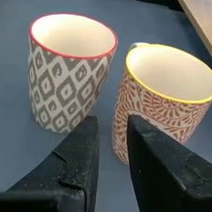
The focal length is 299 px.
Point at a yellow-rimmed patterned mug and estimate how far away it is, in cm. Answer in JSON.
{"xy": [164, 104], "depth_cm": 22.8}
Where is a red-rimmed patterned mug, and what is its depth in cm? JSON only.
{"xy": [69, 69], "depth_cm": 25.2}
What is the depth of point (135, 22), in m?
0.575
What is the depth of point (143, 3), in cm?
66.4
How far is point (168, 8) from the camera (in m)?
0.667
